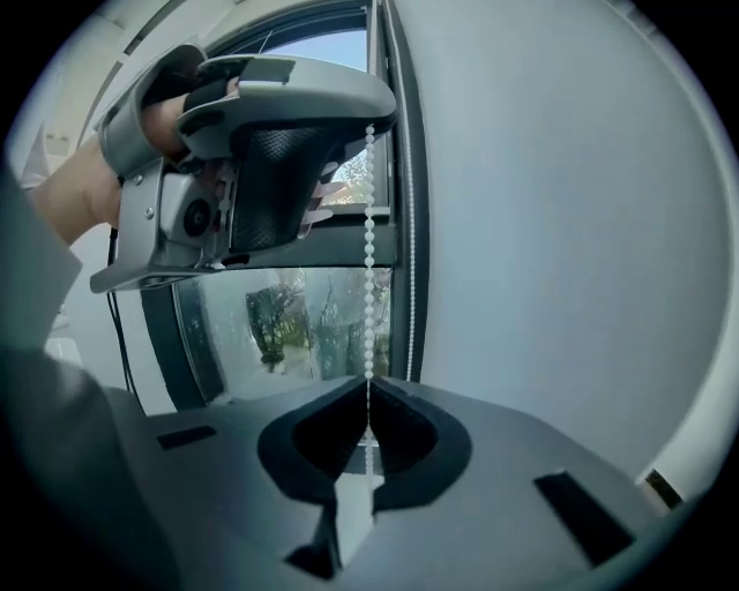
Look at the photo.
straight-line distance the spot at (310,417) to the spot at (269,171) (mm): 117
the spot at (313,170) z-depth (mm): 77
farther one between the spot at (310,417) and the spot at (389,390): spot at (389,390)
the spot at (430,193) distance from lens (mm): 201
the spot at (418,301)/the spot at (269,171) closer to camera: spot at (269,171)
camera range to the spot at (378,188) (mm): 239
